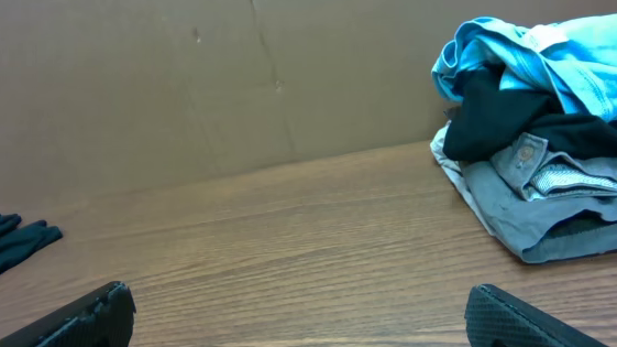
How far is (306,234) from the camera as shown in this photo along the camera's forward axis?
44.5cm

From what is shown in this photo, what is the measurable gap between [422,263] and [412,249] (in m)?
0.02

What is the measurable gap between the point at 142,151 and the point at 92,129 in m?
0.10

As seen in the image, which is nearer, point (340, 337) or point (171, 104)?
point (340, 337)

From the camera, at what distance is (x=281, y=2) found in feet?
1.75

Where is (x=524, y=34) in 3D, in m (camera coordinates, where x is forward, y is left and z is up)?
(0.361, -0.217, 0.140)

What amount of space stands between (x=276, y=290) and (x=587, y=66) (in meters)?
0.36

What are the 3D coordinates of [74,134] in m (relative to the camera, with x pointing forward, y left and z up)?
(0.652, 0.439, 0.072)

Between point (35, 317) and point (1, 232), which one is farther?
point (1, 232)

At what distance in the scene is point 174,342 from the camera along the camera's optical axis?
0.34 meters

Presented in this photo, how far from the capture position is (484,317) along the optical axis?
0.289ft

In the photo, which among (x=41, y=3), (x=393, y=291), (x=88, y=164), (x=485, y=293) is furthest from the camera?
(x=88, y=164)

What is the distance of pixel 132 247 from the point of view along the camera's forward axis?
1.681 ft

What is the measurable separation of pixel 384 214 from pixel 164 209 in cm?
37.0

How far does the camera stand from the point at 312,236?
440 millimetres

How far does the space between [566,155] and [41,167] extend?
33.52 inches

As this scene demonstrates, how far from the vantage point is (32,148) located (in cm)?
67.2

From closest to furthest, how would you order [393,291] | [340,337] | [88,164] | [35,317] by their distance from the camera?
[340,337] → [393,291] → [35,317] → [88,164]

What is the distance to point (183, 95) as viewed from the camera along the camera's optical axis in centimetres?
60.5

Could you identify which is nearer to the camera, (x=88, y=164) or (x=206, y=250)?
(x=206, y=250)

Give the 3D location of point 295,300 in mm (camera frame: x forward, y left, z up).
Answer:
(352, 13, -125)

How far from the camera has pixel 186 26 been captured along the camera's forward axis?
1.809 ft

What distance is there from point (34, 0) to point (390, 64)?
1.866 ft
